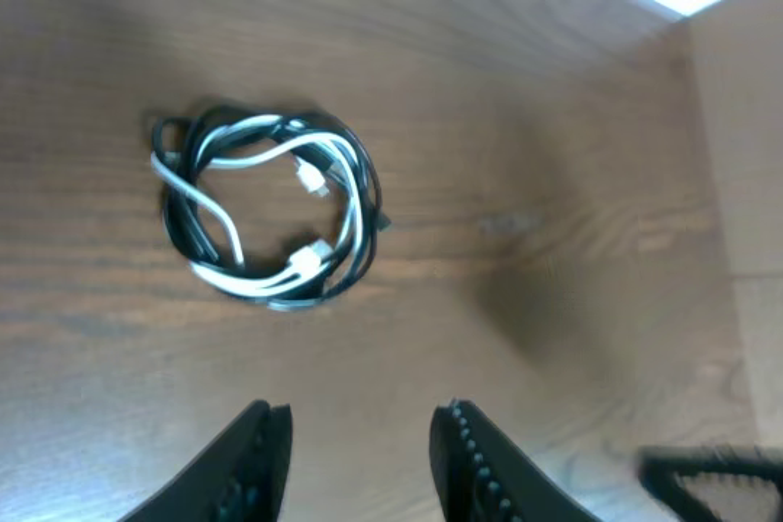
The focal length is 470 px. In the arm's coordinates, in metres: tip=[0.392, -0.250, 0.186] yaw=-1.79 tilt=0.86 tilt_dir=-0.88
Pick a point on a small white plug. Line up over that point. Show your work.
Small white plug: pixel (309, 174)
Spot straight below the gripper: (150, 379)
Offset right in the picture ≈ 0.087 m
Offset up in the picture ≈ 0.132 m
Picture right, in the arm's axes = (cos(yaw), sin(yaw)) = (cos(-1.79), sin(-1.79)) = (-0.217, -0.976)
Picture up, in the arm's axes = (-sin(yaw), cos(yaw)) = (0.976, -0.217)
Move = offset right · picture right + offset up · picture up = 0.087 · (-0.217, -0.976) + 0.132 · (0.976, -0.217) = (0.110, -0.114) m
Target = tip + move = (0.392, -0.250) + (0.110, -0.114) = (0.502, -0.364) m
Distance to move = √(0.110² + (-0.114)²) = 0.158 m
Lined up before moving (within 0.02 m)? 0.158 ≥ 0.02, so no
